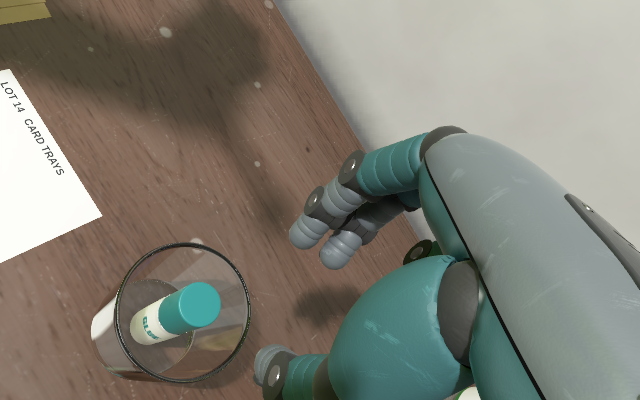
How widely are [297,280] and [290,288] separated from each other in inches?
0.43

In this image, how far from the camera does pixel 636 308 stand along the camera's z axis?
7.6 cm

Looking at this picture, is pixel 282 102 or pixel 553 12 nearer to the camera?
pixel 553 12

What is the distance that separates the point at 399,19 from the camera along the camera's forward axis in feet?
1.521

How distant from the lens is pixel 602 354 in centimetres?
7.0

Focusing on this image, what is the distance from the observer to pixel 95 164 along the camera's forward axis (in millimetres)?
357

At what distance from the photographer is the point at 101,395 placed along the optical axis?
0.309m

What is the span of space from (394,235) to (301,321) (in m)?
0.160

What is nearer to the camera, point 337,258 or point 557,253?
point 557,253

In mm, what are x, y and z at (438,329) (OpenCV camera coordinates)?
(24, 26, 95)

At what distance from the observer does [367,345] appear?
0.343ft

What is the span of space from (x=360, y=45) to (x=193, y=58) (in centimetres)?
17.8

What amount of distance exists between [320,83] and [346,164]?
371 mm

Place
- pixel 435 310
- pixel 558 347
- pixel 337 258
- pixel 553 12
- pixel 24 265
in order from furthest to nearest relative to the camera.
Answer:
1. pixel 553 12
2. pixel 24 265
3. pixel 337 258
4. pixel 435 310
5. pixel 558 347

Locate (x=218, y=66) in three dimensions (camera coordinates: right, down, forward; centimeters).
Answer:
(-9.9, -13.0, 45.7)

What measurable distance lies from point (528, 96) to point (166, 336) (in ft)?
1.161

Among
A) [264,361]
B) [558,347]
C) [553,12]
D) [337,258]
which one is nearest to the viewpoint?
[558,347]

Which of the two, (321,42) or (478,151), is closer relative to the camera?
(478,151)

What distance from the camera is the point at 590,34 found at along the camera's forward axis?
367mm

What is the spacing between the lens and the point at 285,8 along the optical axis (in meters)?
0.549

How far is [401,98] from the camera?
49.9cm

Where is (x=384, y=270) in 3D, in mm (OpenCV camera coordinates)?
(68, 74, 495)

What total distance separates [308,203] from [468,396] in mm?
290
